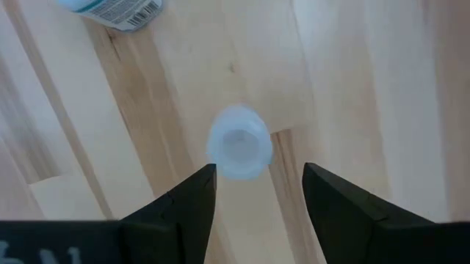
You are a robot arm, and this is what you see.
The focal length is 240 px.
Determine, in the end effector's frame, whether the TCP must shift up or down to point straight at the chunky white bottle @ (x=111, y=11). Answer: It's up in the gripper's frame.
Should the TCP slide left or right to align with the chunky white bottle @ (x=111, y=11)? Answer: Hmm, left.
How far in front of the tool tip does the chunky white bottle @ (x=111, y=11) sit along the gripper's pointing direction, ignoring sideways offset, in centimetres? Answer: The chunky white bottle @ (x=111, y=11): 4.1cm.
